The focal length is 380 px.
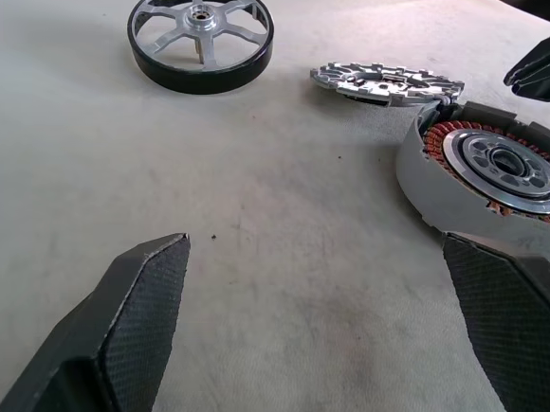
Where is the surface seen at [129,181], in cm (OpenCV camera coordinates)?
(-6.2, -1.0, 15.9)

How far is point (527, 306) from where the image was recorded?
6.7cm

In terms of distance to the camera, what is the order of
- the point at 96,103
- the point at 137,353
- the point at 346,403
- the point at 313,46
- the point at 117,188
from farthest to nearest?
the point at 313,46, the point at 96,103, the point at 117,188, the point at 346,403, the point at 137,353

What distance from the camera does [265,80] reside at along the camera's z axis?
23.8 centimetres

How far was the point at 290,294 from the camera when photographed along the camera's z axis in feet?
0.439

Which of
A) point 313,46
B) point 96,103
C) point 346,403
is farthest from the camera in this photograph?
point 313,46

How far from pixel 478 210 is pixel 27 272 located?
0.165m

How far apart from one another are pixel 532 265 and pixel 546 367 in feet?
0.060

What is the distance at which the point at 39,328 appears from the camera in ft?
0.361

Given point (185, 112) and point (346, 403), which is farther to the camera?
point (185, 112)

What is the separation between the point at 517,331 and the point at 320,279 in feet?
0.251

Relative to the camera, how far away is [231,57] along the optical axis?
0.773 ft

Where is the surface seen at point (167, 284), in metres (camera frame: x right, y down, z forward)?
(-0.025, 0.018, 0.085)

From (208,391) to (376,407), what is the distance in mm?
52

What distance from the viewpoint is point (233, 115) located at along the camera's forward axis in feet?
0.677

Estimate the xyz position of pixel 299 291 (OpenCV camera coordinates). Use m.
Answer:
(0.009, 0.031, 0.135)

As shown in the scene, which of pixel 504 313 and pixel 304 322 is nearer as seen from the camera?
pixel 504 313

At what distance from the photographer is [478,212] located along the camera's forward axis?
146 millimetres

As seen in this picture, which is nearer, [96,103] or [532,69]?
[532,69]

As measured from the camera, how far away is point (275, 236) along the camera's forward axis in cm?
15.1

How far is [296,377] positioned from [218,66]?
0.555ft

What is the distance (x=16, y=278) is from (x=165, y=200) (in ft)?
0.191

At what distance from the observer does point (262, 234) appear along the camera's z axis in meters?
0.150
